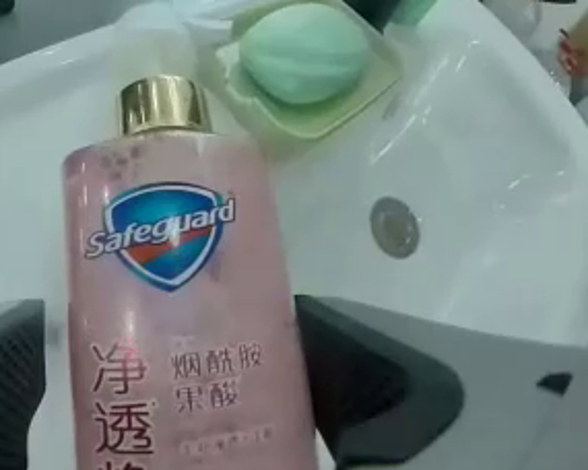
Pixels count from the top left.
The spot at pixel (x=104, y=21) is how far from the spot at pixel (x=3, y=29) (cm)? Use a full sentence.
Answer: The straight-line distance between the spot at pixel (x=3, y=29) and the spot at pixel (x=104, y=21) is 35.3 cm.
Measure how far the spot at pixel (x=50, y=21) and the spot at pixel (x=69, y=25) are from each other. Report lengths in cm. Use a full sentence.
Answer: Measured point to point, the spot at pixel (x=50, y=21) and the spot at pixel (x=69, y=25) are 7.4 cm apart.
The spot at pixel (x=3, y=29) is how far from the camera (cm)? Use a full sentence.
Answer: Measured from the camera, the spot at pixel (x=3, y=29) is 53.9 cm away.
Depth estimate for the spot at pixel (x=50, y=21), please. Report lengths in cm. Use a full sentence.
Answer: Looking through the camera, the spot at pixel (x=50, y=21) is about 62.3 cm away.
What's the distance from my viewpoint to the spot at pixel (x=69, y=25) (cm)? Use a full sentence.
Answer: Looking through the camera, the spot at pixel (x=69, y=25) is about 65.0 cm away.
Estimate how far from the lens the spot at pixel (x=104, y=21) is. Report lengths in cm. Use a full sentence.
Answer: The depth at the spot at pixel (x=104, y=21) is 70.8 cm.
